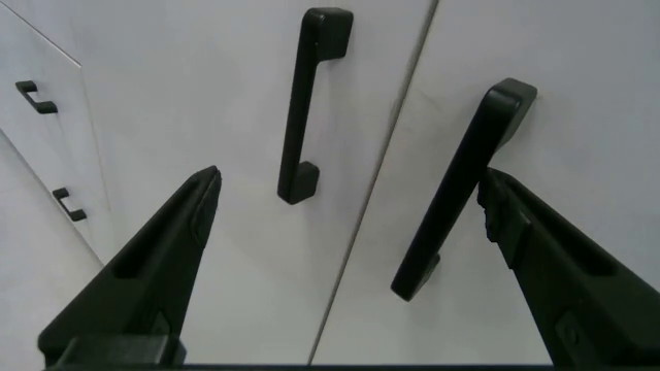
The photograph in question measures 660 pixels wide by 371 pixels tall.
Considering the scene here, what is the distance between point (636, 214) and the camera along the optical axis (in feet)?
0.327

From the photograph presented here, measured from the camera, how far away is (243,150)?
0.226 m

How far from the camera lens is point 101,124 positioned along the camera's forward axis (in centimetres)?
39.3

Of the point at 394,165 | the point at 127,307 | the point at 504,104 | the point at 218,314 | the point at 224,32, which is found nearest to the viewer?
the point at 127,307

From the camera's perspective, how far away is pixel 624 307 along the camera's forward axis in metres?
0.065

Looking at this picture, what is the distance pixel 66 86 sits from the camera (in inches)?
17.29

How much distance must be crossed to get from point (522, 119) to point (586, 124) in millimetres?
17

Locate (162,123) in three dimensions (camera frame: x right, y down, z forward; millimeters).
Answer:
(-141, -53, 290)

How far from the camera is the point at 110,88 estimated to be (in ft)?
1.123

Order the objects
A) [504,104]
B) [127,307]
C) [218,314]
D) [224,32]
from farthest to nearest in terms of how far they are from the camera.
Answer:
1. [218,314]
2. [224,32]
3. [504,104]
4. [127,307]

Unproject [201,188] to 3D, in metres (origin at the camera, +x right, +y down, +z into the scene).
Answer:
(-0.040, 0.001, 0.107)

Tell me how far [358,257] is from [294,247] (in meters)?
0.055

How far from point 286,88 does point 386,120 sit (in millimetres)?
64

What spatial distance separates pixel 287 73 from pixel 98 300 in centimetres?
14.1

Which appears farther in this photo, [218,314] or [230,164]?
[218,314]

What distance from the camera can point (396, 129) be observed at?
5.70 inches

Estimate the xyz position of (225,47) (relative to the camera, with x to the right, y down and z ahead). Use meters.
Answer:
(-0.062, -0.084, 0.206)

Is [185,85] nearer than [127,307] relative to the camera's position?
No

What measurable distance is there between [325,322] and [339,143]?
0.125 metres

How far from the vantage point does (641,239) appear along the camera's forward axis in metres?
0.101

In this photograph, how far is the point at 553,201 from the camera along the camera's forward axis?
4.45 inches

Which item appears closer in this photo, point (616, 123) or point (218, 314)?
point (616, 123)

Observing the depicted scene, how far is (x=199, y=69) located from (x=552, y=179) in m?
0.214
